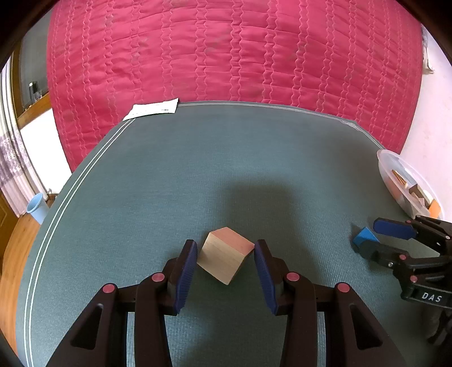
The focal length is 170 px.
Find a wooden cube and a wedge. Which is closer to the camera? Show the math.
Wooden cube: pixel (226, 254), depth ≈ 11.1 cm
Wedge: pixel (364, 236), depth ≈ 13.2 cm
Depths: 11.1 < 13.2
Closer: wooden cube
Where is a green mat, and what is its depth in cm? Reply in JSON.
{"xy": [198, 169], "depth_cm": 22.3}
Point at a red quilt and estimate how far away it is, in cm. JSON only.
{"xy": [226, 51], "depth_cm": 36.1}
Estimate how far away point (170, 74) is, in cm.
39.3
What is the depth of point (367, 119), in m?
0.488
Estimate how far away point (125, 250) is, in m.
0.137
